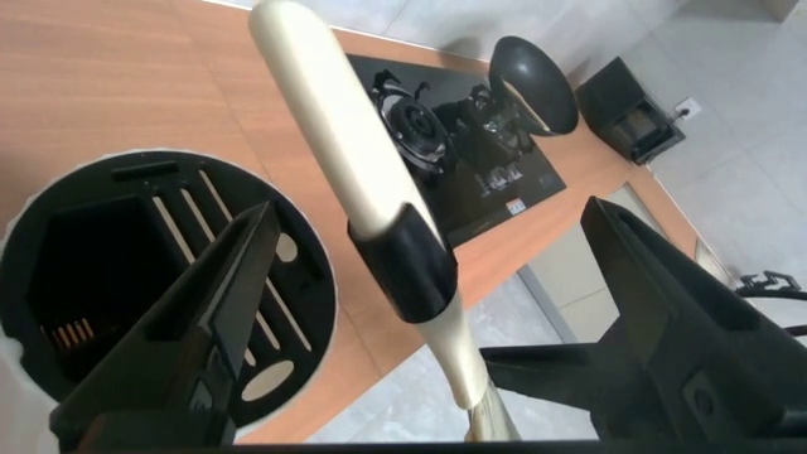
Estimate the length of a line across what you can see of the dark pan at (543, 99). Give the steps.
True span ≈ 31.3 cm
Edges: (495, 46), (572, 130)
Apparent span = sqrt((572 - 495)^2 + (130 - 46)^2) = 114 px
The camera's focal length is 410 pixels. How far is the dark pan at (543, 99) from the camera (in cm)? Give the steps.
Depth = focal length * true span / apparent span = 410 * 31.3 / 114 = 112.6 cm
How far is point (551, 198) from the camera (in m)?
1.150
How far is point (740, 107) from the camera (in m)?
1.678
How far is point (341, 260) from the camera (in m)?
0.525
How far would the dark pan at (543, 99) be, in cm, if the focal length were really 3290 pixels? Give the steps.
Depth = focal length * true span / apparent span = 3290 * 31.3 / 114 = 903.3 cm
